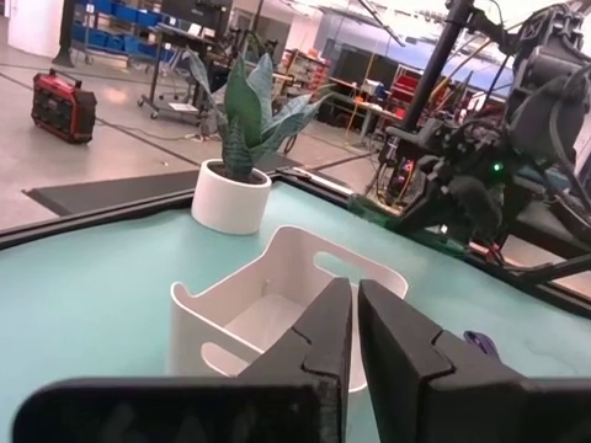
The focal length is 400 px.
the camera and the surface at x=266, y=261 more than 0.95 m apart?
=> No
